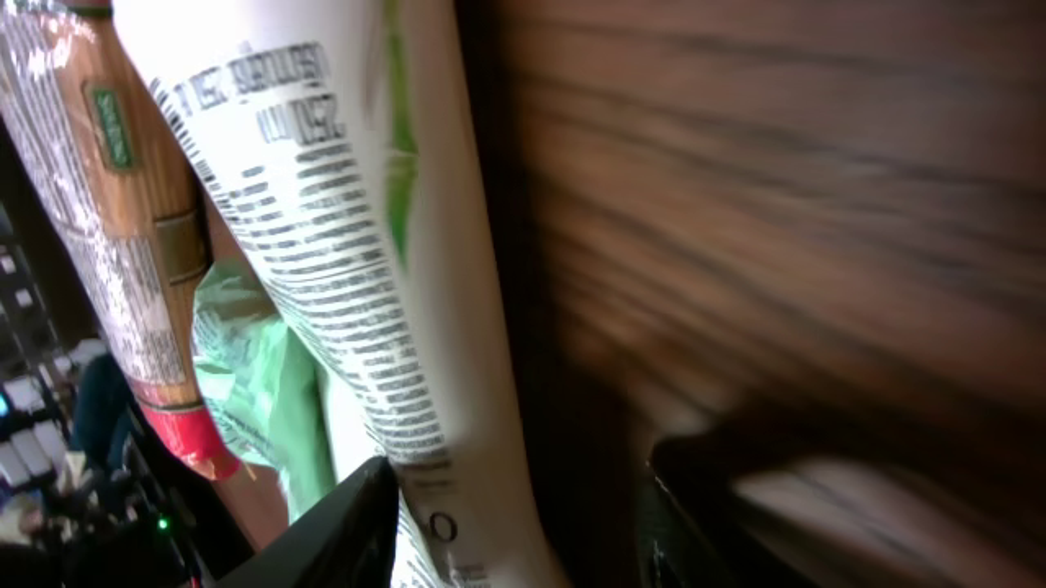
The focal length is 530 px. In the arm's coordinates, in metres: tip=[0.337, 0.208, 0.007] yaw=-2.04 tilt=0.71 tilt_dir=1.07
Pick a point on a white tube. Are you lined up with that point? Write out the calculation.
White tube: at (306, 89)
Going straight down, the gripper lands at: (525, 479)
Error right in the image ≈ -0.027 m
Error up in the image ≈ 0.066 m
Image right, in the arm's axes = (cos(yaw), sin(yaw)) = (cos(-2.04), sin(-2.04)) = (-0.452, -0.892)
Image up, in the arm's axes = (-sin(yaw), cos(yaw)) = (0.892, -0.452)
Move = error right · image right + error up · image up = -0.027 · (-0.452, -0.892) + 0.066 · (0.892, -0.452) = (0.071, -0.006) m
Goal = tip + move = (0.337, 0.208) + (0.071, -0.006) = (0.408, 0.202) m
Length of the move = √(0.071² + (-0.006)²) = 0.071 m
Lined up (within 0.02 m)? 0.071 ≥ 0.02, so no
